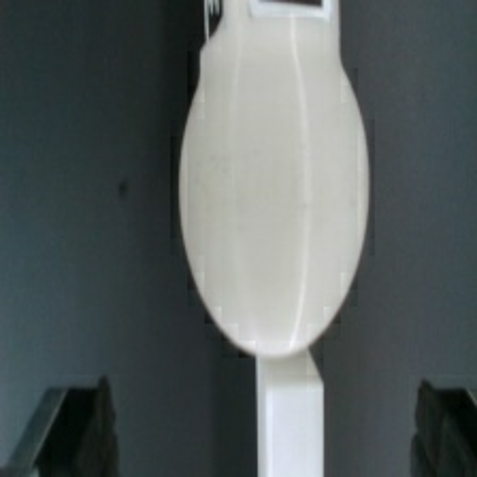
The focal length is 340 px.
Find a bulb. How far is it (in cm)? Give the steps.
Position in the image: (269, 182)
Opposite edges: (179, 178), (367, 178)
Size in pixels = 367 - 179 = 188 px
Physical size ≈ 5.3 cm
Depth = focal length × physical size / size in pixels = 340 × 5.3 / 188 = 9.6 cm
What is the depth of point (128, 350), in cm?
14.3
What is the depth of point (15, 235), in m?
0.136
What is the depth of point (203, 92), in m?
0.094
